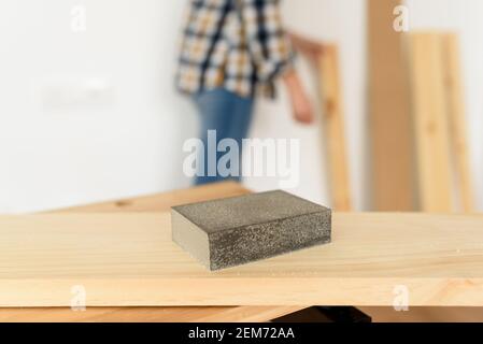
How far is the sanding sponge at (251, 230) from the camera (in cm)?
64.3
